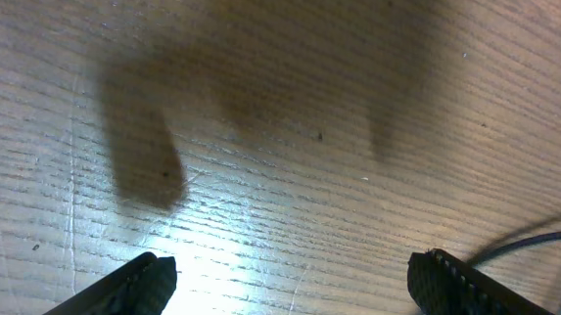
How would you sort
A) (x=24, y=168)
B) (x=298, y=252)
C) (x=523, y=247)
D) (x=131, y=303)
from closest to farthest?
(x=131, y=303)
(x=24, y=168)
(x=298, y=252)
(x=523, y=247)

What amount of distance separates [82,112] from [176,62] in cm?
3.3

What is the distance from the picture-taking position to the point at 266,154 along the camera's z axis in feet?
0.380

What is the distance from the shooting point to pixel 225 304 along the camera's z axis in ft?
0.429

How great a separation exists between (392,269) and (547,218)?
0.090 m

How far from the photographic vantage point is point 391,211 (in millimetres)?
135

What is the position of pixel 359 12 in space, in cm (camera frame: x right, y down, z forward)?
(2.7, -5.0, 10.8)

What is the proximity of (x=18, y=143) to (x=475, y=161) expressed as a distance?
0.170m

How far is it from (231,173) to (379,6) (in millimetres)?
78

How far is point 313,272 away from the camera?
135 mm

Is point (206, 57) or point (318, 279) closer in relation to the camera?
point (206, 57)

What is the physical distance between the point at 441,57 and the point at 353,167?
2.12 inches

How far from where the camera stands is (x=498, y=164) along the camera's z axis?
0.140 meters

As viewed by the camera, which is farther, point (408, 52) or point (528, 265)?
point (528, 265)

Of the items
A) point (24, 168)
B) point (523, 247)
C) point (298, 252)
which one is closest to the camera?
point (24, 168)

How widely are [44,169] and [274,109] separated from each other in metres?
0.076

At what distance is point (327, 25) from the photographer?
10.7cm

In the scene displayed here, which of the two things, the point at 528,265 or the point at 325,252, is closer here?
the point at 325,252

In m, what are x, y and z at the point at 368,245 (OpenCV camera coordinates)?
(0.039, 0.038, 0.137)

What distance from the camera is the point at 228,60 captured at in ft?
0.341

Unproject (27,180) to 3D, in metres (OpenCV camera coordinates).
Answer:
(-0.080, 0.007, 0.102)

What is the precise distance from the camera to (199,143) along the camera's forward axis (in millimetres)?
110

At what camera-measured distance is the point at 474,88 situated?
126mm
